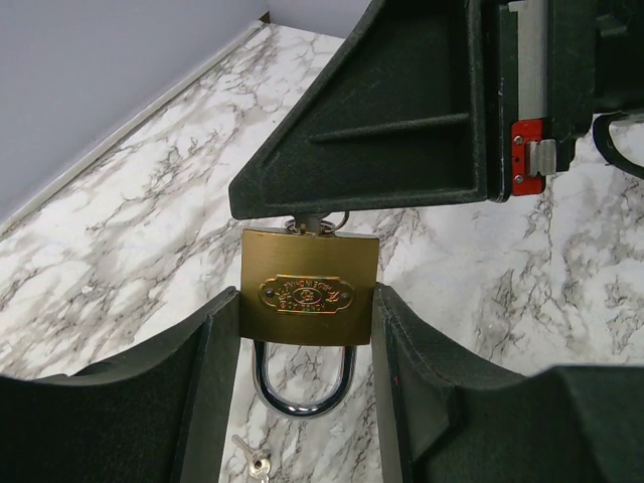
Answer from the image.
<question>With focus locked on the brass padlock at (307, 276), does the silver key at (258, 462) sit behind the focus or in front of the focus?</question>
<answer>behind the focus</answer>
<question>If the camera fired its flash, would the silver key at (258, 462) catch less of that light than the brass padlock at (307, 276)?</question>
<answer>yes</answer>
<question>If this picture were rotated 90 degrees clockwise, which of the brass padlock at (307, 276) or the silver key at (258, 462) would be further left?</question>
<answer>the silver key</answer>
